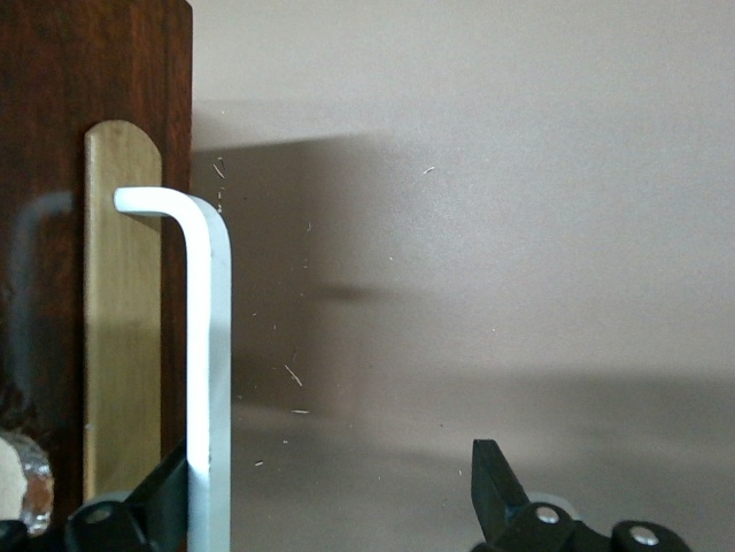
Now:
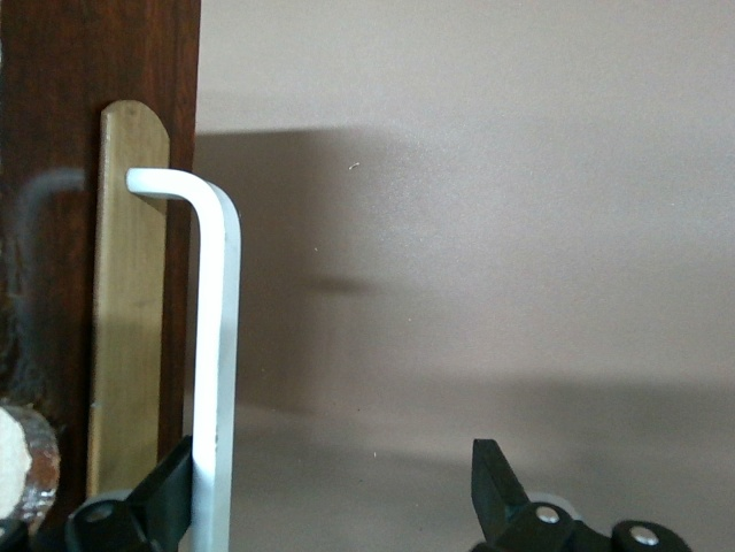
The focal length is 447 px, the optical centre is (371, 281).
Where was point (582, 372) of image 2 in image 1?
[693, 383]
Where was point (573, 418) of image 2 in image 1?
[684, 434]
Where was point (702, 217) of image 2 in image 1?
out of view
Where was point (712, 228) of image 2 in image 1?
out of view
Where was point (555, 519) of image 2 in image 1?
on the gripper
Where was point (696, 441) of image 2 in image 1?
out of view
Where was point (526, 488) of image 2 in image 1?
on the gripper
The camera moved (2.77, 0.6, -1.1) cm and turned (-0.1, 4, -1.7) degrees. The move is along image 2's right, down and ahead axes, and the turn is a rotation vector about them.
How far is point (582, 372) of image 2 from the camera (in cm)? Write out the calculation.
Match in image 1: (693, 383)
Lens distortion: small
Corrected for the turn = (693, 383) rotated by (0.1, -4, 1.7) degrees = (645, 386)
Disparity in x = 645 - 582 = 63 px
Pixels from centre = 645 - 371 = 274 px
Depth = (focal length * move right - pixels from centre * move ahead) / disparity = (447 * 2.77 - 274 * (-1.1)) / 63 = (1238.19 - (-301.4)) / 63 = 1539.59 / 63 = 24.4 cm
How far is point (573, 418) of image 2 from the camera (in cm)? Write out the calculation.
Match in image 1: (684, 434)
Lens distortion: small
Corrected for the turn = (684, 434) rotated by (0.1, -4, 1.7) degrees = (635, 435)
Disparity in x = 635 - 573 = 62 px
Pixels from centre = 635 - 371 = 264 px
Depth = (focal length * move right - pixels from centre * move ahead) / disparity = (447 * 2.77 - 264 * (-1.1)) / 62 = (1238.19 - (-290.4)) / 62 = 1528.59 / 62 = 24.7 cm
